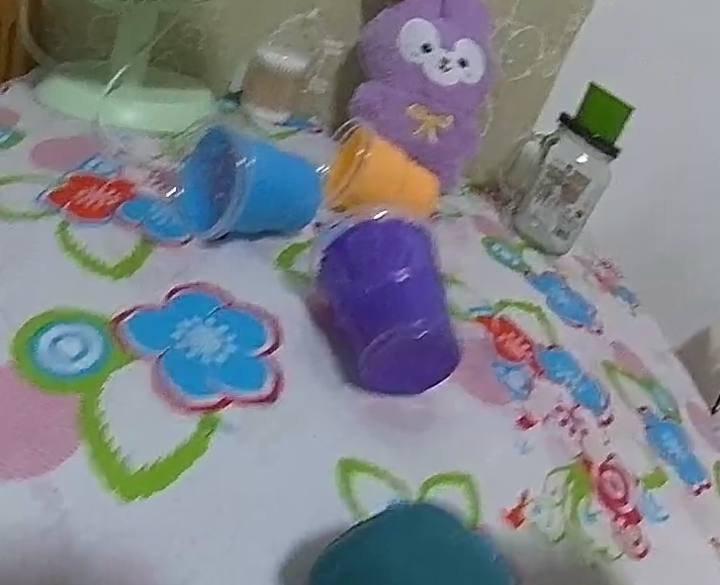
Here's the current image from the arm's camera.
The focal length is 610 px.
<question>Depth to pixel x=562, y=284, please. Answer in m. Answer in a sentence.</question>
<answer>It's 0.589 m away.</answer>
<question>Range to the floral tablecloth seen at x=49, y=500? Answer in m. Tell me briefly.</question>
<answer>0.187 m or so.</answer>
<question>Would you say pixel x=478, y=263 is behind pixel x=109, y=263, depth-wise, from the camera's view? Write 1 for yes and 0 for no.</question>
<answer>1</answer>
<question>Which of the two, pixel x=43, y=203 or pixel x=431, y=51, is further from the camera? Answer in a sentence.</question>
<answer>Pixel x=431, y=51 is further away.</answer>
<question>Pixel x=519, y=128 closer than 2 m to the lens? Write 1 for yes and 0 for no.</question>
<answer>1</answer>
<question>What's the straight distance from the floral tablecloth seen at x=49, y=500 over to pixel x=478, y=263? Answer in m. Answer in a sentence.</question>
<answer>They're about 0.414 m apart.</answer>
